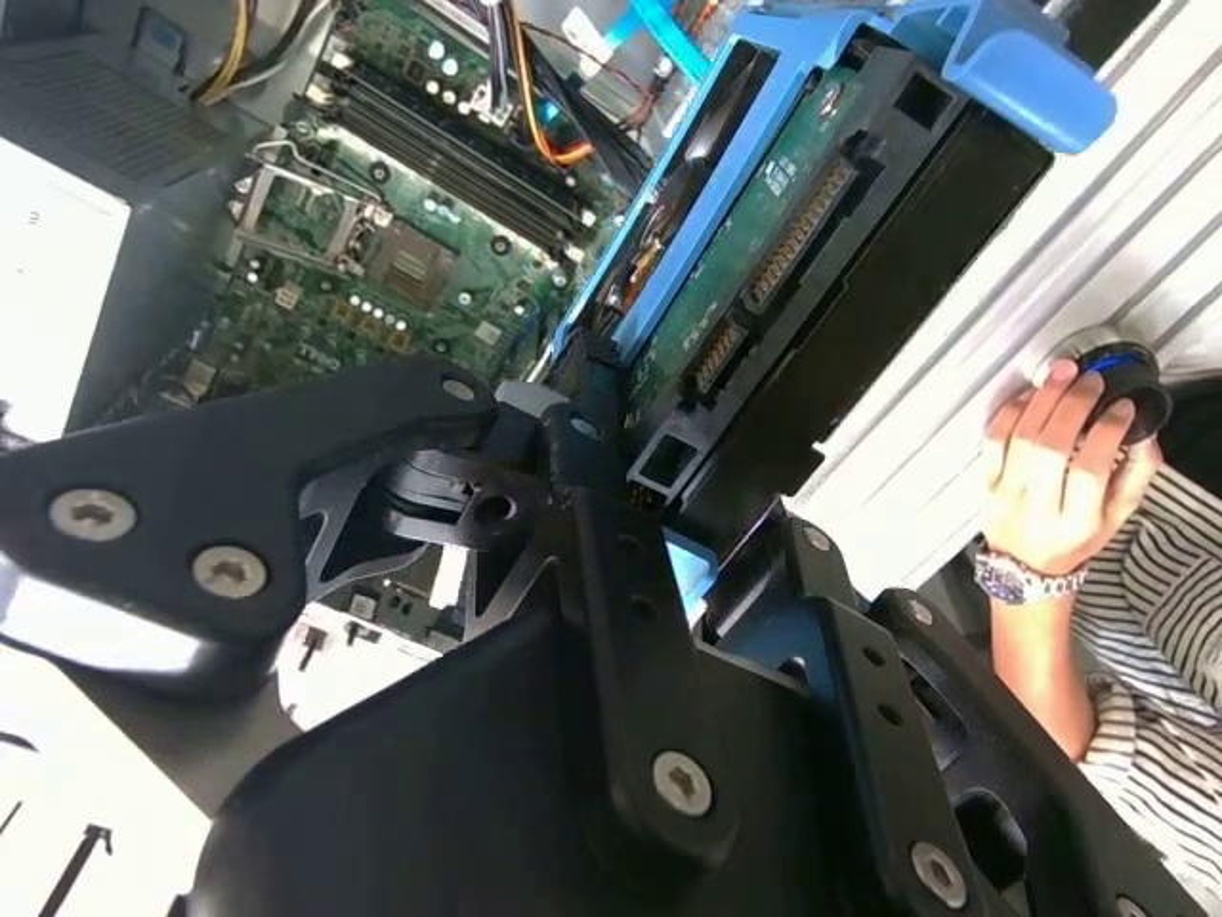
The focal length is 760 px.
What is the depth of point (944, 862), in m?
0.07
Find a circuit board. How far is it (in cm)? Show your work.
Pixel: (736, 253)
Endpoints: (628, 427), (851, 73)
Size in the image = sqrt((851 - 628)^2 + (427 - 73)^2) = 418 px
Real size ≈ 6.3 cm
Distance from the camera = focal length * real size / size in the image = 760 * 6.3 / 418 = 11.5 cm
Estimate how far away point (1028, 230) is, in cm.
44.9
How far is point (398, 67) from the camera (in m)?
0.38
